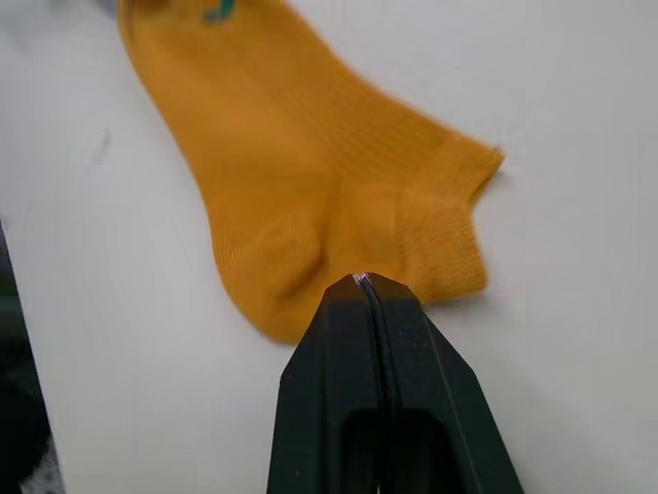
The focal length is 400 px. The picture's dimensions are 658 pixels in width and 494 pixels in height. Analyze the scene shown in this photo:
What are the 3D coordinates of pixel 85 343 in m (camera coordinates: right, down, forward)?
(-0.072, 0.028, 0.118)

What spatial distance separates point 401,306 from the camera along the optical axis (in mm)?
73

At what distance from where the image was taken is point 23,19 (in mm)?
216

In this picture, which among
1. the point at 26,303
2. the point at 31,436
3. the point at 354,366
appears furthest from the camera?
the point at 26,303

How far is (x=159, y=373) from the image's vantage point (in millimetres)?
110

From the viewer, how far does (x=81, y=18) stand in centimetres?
21.2

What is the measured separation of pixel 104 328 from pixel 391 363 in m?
0.095

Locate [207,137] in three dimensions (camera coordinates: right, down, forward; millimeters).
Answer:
(-46, -41, 151)

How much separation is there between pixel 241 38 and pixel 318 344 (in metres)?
0.165

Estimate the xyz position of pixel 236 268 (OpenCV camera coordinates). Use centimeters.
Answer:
(-2.7, 0.6, 12.0)

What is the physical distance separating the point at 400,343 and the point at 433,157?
8.7 centimetres

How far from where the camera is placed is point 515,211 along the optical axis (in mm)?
124

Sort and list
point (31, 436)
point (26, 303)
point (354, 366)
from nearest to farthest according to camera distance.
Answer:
1. point (354, 366)
2. point (31, 436)
3. point (26, 303)

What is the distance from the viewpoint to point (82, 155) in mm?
157

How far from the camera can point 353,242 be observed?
12.1cm

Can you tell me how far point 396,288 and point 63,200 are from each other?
5.15 inches

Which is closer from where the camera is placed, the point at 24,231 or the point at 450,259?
the point at 450,259

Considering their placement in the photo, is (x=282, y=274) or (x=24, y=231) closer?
(x=282, y=274)

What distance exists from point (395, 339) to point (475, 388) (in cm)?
1.4

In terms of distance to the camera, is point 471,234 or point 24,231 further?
point 24,231

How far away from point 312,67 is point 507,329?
0.128m

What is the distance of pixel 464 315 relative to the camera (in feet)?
0.354

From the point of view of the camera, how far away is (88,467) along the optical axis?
0.100 m
